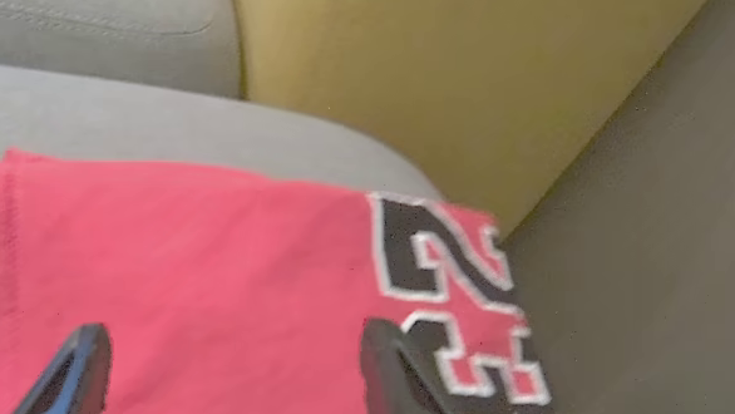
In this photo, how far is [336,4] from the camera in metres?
0.45

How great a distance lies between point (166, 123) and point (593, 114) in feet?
1.22

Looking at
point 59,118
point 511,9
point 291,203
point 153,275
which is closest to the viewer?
point 153,275

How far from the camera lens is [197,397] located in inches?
6.71

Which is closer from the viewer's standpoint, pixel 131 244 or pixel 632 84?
pixel 131 244

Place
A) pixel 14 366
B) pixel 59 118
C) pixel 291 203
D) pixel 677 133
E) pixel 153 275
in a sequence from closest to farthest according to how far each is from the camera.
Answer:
1. pixel 14 366
2. pixel 153 275
3. pixel 291 203
4. pixel 59 118
5. pixel 677 133

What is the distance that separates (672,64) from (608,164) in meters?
0.09

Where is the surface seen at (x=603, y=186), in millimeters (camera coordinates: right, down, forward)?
(195, -14, 587)

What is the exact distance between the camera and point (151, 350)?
17.3cm

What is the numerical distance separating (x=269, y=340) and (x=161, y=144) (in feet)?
0.57

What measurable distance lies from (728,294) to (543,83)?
0.669 ft

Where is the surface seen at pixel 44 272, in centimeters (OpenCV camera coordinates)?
(-9.8, 1.9, 17.3)

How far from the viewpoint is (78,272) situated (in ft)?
0.58

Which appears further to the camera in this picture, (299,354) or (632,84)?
(632,84)

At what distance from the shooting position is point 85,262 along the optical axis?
18.1 cm

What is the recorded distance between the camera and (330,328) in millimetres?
205

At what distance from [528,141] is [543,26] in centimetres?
10.4

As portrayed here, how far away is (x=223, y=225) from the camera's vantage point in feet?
0.68

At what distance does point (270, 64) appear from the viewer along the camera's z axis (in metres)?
0.50

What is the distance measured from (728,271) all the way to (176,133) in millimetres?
406

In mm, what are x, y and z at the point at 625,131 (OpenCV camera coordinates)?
(204, -59, 573)

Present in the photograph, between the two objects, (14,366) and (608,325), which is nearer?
(14,366)

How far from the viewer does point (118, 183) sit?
20.2 cm
